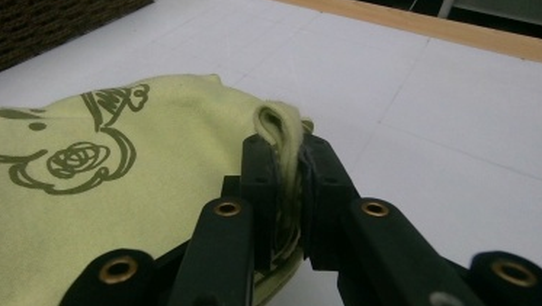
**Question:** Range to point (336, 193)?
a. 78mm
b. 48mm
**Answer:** a

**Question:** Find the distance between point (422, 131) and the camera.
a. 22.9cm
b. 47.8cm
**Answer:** a

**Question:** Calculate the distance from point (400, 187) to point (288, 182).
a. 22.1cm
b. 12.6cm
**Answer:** b

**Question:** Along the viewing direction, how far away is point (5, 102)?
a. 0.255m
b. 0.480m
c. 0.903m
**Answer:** a

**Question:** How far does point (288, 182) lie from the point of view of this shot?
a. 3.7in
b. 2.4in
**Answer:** a

